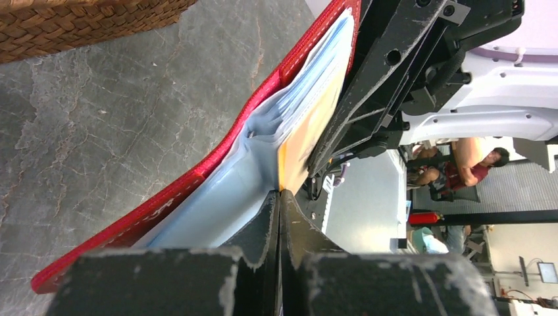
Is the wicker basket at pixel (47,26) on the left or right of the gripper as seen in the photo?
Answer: Left
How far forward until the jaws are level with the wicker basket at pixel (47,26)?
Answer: 3.3 inches
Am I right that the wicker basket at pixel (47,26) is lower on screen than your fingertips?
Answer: No
